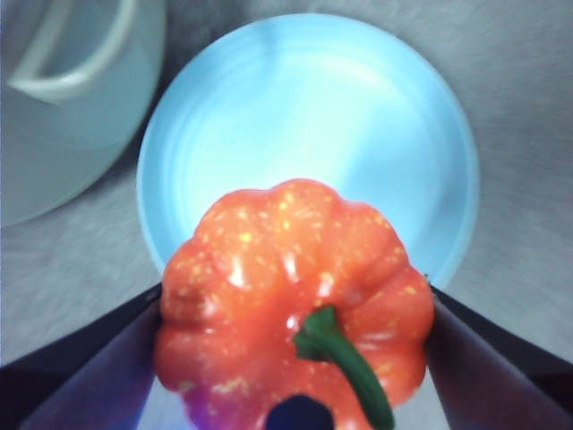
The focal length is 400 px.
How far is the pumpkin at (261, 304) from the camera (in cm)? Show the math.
Physical size ≈ 6.9 cm
Edge pixels: (161, 304), (432, 304)
Size in pixels = 432 - 161 = 271 px
Depth = focal length * physical size / size in pixels = 400 * 6.9 / 271 = 10.2 cm
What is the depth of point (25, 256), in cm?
28.3
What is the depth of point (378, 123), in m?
0.262
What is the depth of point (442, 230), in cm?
24.6
